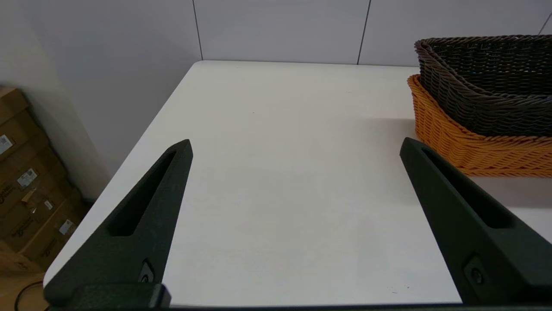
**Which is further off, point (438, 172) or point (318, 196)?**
point (318, 196)

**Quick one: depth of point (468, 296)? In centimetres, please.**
7.9 cm

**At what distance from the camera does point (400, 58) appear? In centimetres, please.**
70.3 cm

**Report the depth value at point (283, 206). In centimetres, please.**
35.5 cm

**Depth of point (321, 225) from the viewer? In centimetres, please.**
33.4 cm

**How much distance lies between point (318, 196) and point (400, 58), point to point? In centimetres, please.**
52.1 cm

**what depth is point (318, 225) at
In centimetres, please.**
33.4 cm

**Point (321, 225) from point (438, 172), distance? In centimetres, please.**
25.2 cm

